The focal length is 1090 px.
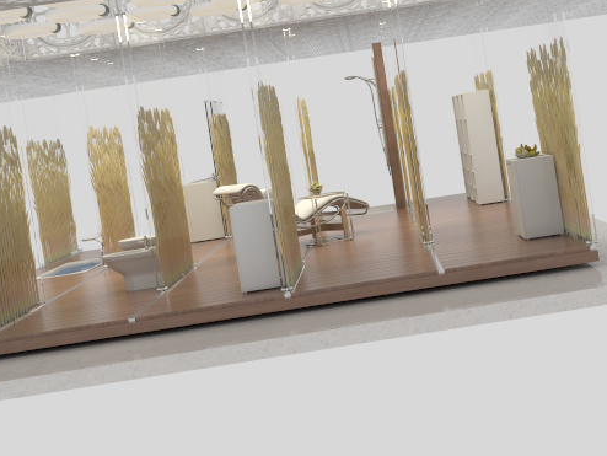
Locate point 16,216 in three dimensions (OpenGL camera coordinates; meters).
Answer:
(-2.60, 0.12, -10.32)

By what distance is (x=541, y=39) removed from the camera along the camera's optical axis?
9311mm

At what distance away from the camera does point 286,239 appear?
9046mm

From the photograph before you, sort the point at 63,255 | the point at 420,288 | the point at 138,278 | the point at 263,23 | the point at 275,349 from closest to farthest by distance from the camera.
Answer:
the point at 275,349 → the point at 420,288 → the point at 263,23 → the point at 138,278 → the point at 63,255

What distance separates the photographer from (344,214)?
1262 centimetres

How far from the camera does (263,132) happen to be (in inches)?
347

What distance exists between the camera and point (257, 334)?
26.9 feet

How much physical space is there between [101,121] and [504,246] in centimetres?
631

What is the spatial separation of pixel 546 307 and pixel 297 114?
6744 millimetres

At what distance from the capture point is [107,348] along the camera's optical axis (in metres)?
8.72

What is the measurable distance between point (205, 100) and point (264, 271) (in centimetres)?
607

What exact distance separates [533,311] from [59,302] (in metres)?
4.97

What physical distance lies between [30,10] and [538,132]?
5862 mm

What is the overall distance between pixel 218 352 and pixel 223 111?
27.5 feet

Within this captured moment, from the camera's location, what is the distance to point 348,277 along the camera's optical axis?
9.26 m

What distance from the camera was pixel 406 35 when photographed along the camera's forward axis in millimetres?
19816

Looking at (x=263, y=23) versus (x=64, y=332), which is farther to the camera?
(x=263, y=23)

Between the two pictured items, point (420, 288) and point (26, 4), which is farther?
point (26, 4)

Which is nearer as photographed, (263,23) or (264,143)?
(264,143)

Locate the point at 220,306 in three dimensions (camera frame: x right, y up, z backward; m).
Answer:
(-0.65, -0.62, -8.92)

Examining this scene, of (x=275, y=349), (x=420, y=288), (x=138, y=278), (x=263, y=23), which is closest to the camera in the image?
(x=275, y=349)

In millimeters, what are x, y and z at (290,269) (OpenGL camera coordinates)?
(-98, -336, -8985)

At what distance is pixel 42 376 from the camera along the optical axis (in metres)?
8.05
